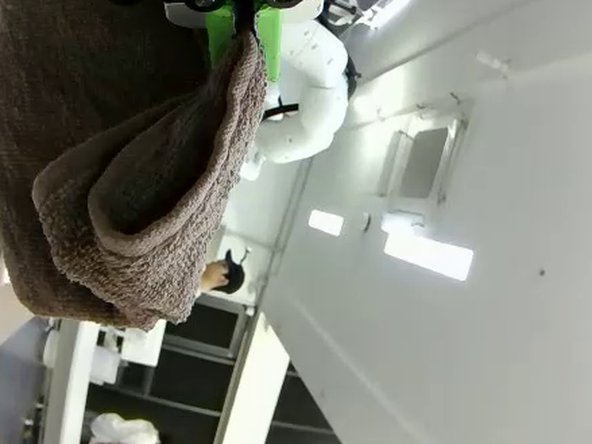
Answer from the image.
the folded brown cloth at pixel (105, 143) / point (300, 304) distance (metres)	5.02
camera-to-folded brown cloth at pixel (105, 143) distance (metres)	0.12
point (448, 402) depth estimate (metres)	2.41
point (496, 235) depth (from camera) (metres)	2.41
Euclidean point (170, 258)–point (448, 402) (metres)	2.61
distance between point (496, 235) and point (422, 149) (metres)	1.15
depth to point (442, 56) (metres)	3.39
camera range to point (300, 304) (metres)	5.06
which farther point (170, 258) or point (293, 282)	point (293, 282)
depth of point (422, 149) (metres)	3.38
